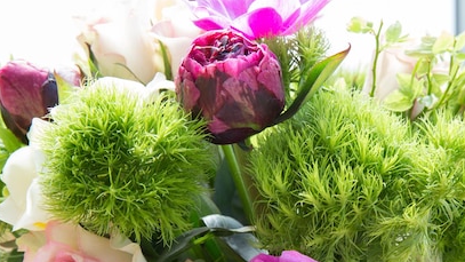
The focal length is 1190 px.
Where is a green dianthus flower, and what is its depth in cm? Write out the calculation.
Location: (126, 163)
Edge pixels: (43, 133), (203, 190)
Size in the image = √((203 - 43)² + (190 - 133)²) = 170 px
Actual size ≈ 6.1 cm
Distance from the camera = focal length × actual size / size in the image = 1190 × 6.1 / 170 = 42.7 cm
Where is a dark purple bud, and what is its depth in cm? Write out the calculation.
Location: (231, 85)
Edge pixels: (194, 40), (265, 127)
Size in the image = √((265 - 194)² + (127 - 40)²) = 112 px
Actual size ≈ 4.2 cm
Distance from the camera = focal length × actual size / size in the image = 1190 × 4.2 / 112 = 44.6 cm
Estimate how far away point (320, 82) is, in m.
0.462
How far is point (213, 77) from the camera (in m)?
0.435
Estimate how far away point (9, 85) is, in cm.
47.6
